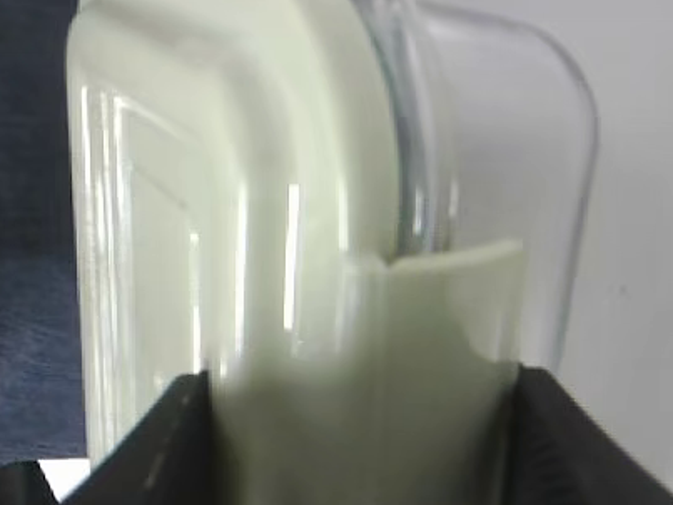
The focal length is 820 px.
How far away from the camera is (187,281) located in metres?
0.12

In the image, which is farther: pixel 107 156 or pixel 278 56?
pixel 107 156

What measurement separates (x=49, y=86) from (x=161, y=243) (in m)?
0.10

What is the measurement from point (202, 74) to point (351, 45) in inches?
0.87

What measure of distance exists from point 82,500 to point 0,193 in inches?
5.87

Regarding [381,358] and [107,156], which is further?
[107,156]

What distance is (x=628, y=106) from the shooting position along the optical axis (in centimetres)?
14.2

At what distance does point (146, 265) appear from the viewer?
13.6cm

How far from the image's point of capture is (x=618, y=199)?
14.6 cm

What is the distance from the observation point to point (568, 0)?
15.0cm

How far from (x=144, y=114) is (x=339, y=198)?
0.05 meters

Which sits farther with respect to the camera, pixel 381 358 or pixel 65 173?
pixel 65 173

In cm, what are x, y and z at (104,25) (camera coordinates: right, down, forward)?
(-3.6, -3.6, 13.1)

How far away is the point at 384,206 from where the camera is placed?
3.47 inches

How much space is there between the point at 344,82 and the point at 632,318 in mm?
84

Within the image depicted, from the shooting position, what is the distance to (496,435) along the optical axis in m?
0.10

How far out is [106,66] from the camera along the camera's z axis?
132mm

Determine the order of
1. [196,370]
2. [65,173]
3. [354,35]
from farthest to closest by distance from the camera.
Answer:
[65,173] > [196,370] > [354,35]

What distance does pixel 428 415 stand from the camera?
0.10 metres

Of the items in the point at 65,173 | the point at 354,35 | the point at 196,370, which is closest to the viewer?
the point at 354,35

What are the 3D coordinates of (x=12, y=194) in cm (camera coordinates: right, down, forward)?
(-8.3, -1.5, 21.5)

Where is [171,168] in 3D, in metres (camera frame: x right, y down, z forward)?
(-0.024, -0.012, 0.119)
